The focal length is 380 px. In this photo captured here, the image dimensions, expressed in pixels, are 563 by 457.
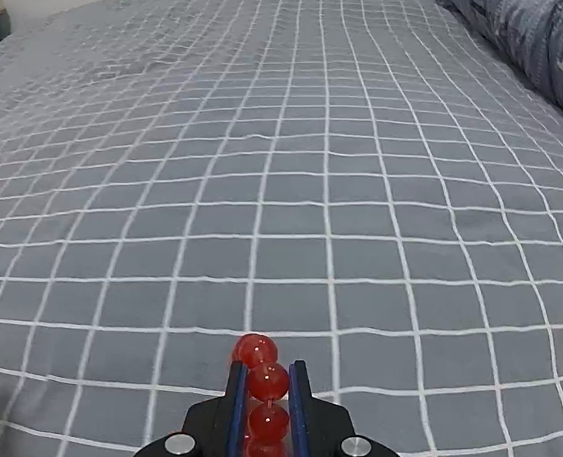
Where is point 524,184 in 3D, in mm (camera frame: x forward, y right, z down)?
(295, 224, -49)

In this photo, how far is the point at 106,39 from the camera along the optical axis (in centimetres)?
76.9

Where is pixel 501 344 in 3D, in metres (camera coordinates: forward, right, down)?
(0.191, 0.134, 0.065)

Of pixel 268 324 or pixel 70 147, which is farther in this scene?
pixel 70 147

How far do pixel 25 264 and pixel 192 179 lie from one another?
0.157 meters

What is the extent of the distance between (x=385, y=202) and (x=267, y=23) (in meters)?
0.628

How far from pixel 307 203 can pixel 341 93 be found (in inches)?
9.25

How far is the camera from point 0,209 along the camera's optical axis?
30.6 centimetres

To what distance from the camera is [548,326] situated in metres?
0.196

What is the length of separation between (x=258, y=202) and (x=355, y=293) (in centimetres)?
10.6

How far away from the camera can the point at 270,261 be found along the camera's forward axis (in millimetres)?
240

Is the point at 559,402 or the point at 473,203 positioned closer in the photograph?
the point at 559,402

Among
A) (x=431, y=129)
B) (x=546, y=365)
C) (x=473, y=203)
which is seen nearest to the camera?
(x=546, y=365)

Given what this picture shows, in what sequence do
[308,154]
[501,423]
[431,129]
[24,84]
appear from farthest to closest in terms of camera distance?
[24,84], [431,129], [308,154], [501,423]

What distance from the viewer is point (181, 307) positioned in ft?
0.712

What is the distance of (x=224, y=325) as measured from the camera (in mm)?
208

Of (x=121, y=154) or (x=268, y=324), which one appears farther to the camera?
(x=121, y=154)

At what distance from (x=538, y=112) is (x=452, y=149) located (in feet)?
0.881

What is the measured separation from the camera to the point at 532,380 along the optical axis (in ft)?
0.568

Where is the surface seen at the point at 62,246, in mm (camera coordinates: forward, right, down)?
(258, -170, 9)

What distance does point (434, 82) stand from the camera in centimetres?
49.6

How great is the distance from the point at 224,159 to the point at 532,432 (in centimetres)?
31.5

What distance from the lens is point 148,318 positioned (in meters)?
0.211
